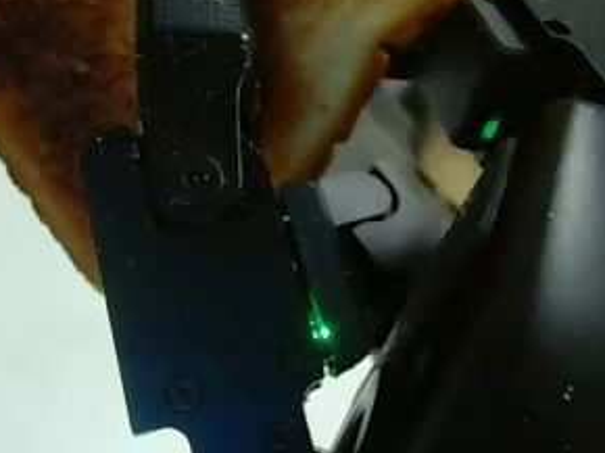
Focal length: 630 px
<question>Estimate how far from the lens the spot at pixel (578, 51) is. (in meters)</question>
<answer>0.088 m</answer>
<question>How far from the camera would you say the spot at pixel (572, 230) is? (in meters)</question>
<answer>0.064 m</answer>
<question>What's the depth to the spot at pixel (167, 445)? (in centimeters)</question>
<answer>38.5 cm</answer>
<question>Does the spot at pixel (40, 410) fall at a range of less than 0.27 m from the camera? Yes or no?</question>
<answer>no</answer>
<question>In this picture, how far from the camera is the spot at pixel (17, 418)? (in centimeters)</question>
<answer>33.5 cm</answer>
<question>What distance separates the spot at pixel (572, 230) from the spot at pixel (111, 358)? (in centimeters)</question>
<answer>37.2 cm</answer>
